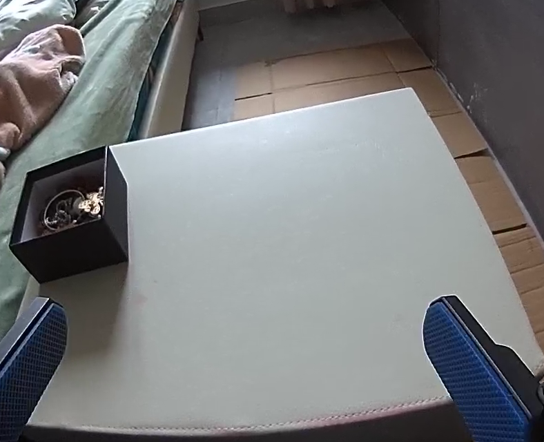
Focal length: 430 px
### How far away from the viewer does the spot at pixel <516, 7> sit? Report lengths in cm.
68.5cm

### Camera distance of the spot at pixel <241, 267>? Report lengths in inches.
14.3in

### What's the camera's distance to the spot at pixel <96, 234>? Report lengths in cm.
35.7cm

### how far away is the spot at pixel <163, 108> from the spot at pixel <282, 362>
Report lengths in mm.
829mm

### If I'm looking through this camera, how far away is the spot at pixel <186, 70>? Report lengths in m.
1.294m

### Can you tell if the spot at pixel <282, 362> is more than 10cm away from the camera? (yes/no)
Yes

